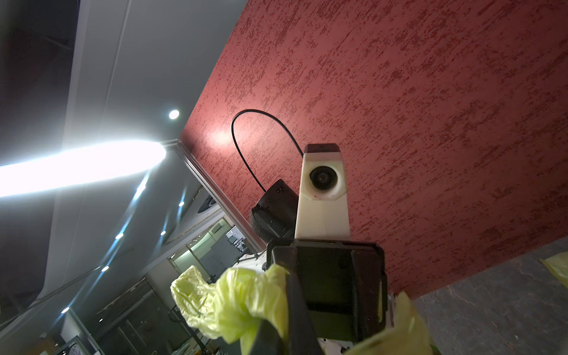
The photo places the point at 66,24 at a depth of 143.0 centimetres.
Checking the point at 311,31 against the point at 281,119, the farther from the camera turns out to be the point at 281,119.
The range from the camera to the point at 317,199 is 16.6 centimetres.
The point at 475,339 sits 39.8 centimetres from the camera.
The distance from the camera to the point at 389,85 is 50.9 centimetres.
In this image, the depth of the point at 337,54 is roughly 53.7 centimetres.
